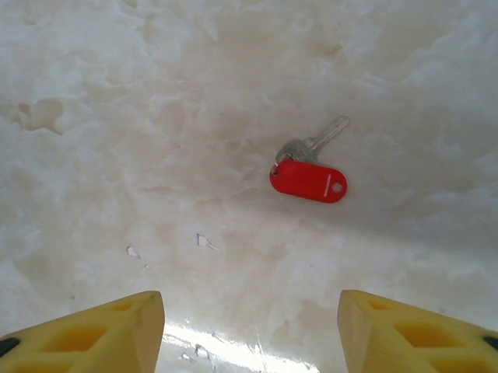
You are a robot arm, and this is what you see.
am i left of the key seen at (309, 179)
yes
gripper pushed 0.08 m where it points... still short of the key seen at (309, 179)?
yes
